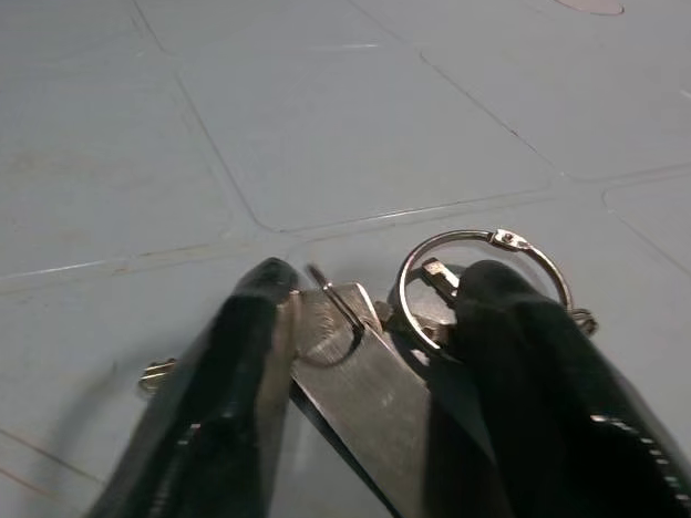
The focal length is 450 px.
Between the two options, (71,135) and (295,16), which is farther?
(295,16)

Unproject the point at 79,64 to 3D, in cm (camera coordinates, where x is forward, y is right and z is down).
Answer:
(17.0, -10.4, -7.6)

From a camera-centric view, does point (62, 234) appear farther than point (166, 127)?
No

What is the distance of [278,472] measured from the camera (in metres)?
0.079

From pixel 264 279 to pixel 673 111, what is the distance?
19.8 cm

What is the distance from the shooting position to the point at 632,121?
182 millimetres

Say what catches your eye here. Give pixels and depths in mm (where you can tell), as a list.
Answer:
- keys (365,361): 100 mm
- round split ring (467,235)

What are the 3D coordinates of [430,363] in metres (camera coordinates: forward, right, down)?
(0.104, 0.020, 0.024)

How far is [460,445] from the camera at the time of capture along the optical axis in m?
0.090

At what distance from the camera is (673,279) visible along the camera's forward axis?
0.123 meters

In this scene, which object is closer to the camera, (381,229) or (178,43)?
(381,229)

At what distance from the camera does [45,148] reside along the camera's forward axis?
136 millimetres

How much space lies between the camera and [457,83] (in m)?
0.189

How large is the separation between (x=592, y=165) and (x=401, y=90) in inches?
3.07

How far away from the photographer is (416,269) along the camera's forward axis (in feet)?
0.394

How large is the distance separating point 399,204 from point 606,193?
7.3cm

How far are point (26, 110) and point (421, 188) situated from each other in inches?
5.32

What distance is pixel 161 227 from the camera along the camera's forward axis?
0.118 meters
